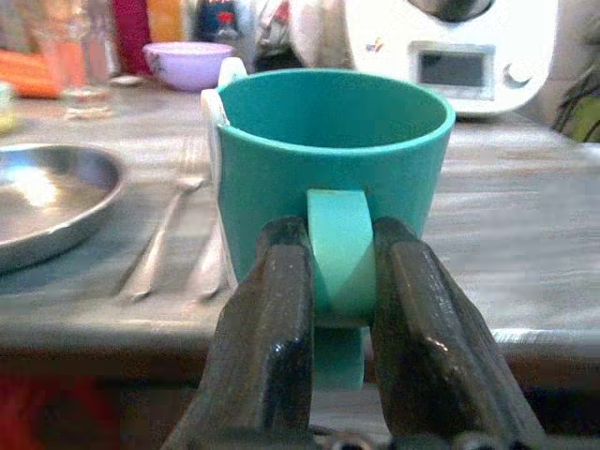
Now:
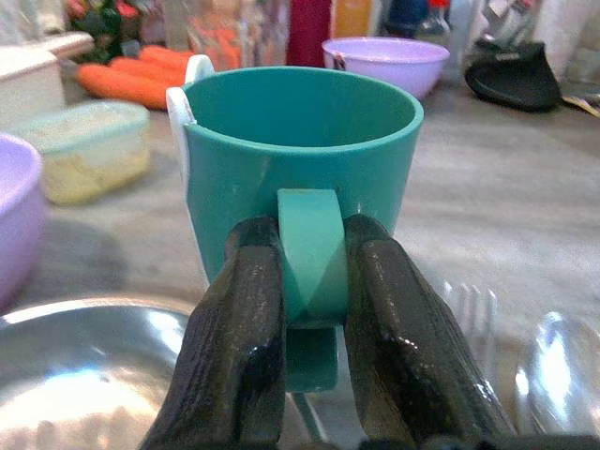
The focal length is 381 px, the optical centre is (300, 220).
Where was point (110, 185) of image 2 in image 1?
out of view
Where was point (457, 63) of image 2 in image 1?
[250, 59]
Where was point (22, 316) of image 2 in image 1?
out of view
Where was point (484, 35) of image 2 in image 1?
[262, 39]
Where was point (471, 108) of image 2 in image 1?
hidden
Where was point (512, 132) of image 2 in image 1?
hidden
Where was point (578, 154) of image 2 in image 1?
hidden
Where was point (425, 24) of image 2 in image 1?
[221, 33]
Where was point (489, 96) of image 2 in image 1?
hidden
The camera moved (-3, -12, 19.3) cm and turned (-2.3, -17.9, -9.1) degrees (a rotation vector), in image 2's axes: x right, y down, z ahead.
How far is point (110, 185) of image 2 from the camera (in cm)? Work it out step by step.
Match in image 1: out of view, so can't triangulate
Depth by eye ≈ 27.1 cm
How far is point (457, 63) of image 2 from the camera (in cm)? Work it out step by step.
Match in image 1: (250, 59)
Lens distortion: small
Corrected for the turn = (250, 59) rotated by (2.3, 17.9, 9.1) degrees = (398, 41)
Disparity in x = 398 - 457 = -59 px
Pixels from centre = 398 - 300 = 98 px
Depth = (focal length · move right - pixels from centre · move ahead) / disparity = (381 · (-3) - 98 · 19.3) / (-59) = (-1143 - 1891.4) / (-59) = -3034.4 / (-59) = 51.4 cm
